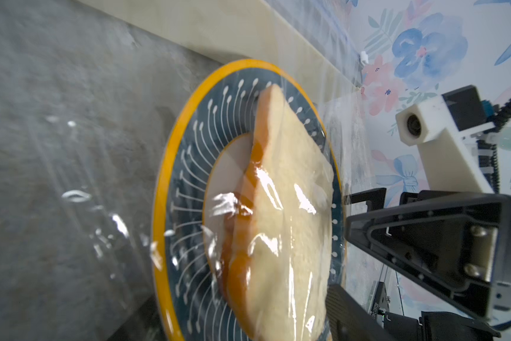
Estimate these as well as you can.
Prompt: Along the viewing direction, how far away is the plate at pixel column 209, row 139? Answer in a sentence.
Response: The camera is separated from the plate by 4.2 in.

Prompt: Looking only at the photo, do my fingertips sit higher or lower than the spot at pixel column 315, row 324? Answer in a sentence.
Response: The fingertips are higher in the photo.

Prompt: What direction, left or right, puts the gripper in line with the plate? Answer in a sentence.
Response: The lateral correction needed for the plate is to the left.

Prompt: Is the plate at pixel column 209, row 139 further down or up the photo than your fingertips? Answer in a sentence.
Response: In the photo, the plate at pixel column 209, row 139 appears further up.

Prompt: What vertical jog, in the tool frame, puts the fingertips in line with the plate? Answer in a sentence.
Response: In the eye-in-hand camera, the up/down gap between the gripper's aim and the plate is 2.3 in up.

